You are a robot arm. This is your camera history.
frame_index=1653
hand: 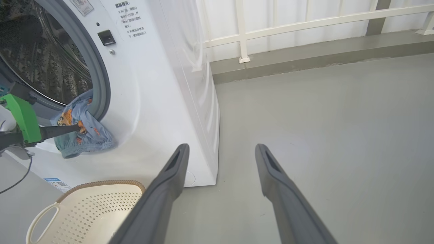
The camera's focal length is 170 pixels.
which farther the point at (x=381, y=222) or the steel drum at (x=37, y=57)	The steel drum at (x=37, y=57).
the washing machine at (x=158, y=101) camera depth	30.1 centimeters.
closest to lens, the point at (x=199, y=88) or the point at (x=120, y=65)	The point at (x=120, y=65).
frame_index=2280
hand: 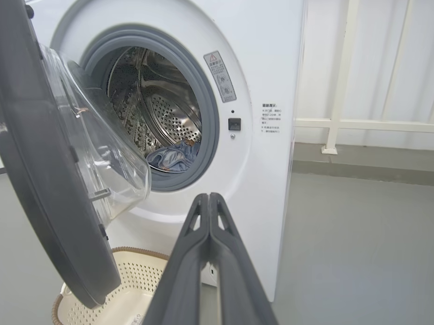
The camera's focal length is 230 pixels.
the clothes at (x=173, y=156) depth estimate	59.4 centimeters.
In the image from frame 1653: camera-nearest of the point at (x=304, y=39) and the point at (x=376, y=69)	The point at (x=376, y=69).
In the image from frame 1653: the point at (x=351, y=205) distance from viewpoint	37.9 centimeters.
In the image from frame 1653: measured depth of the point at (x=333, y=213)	37.6 centimeters.
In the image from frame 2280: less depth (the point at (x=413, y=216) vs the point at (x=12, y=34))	The point at (x=12, y=34).
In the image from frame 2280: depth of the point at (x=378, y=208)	85.9 centimeters.
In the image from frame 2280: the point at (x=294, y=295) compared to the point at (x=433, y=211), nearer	The point at (x=294, y=295).
